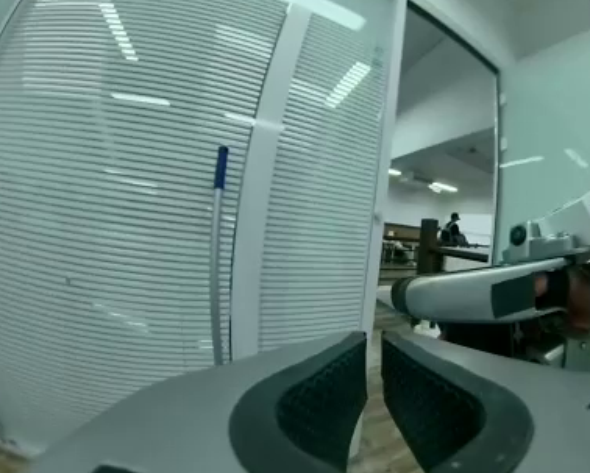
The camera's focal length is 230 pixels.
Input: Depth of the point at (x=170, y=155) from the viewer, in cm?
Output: roughly 73.4 centimetres
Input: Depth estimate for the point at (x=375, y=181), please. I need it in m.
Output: roughly 0.893 metres
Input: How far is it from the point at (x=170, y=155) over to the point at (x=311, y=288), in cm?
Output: roughly 65.0 centimetres
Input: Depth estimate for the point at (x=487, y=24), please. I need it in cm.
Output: roughly 92.7 centimetres
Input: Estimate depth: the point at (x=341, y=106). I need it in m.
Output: roughly 0.832 metres
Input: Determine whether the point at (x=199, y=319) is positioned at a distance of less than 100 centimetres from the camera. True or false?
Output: true
